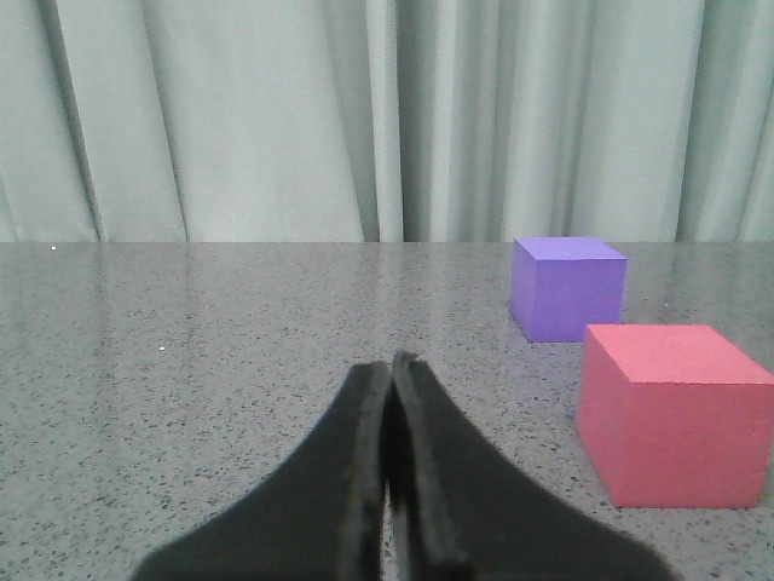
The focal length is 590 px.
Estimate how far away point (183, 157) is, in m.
0.652
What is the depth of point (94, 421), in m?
0.317
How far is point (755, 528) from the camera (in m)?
0.241
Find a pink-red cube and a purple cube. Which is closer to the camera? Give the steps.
Pink-red cube: pixel (674, 413), depth ≈ 24.0 cm
Purple cube: pixel (567, 287), depth ≈ 40.0 cm
Compare the depths: 24.0 < 40.0
Closer to the camera: pink-red cube
